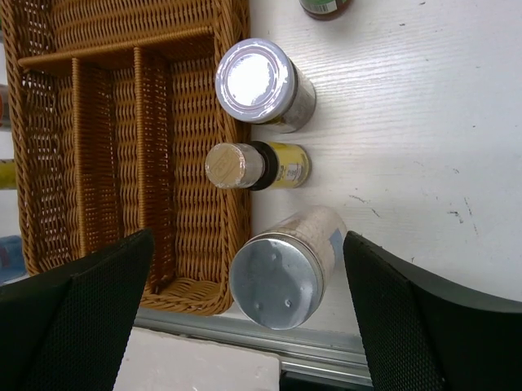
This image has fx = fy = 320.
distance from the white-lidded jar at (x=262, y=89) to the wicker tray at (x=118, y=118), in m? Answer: I get 0.238 m.
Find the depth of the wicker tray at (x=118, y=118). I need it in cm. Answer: Roughly 39.3 cm.
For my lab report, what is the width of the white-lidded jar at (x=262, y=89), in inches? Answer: I'd say 2.3 in.
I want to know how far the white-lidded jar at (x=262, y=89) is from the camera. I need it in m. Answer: I'd say 0.235 m.
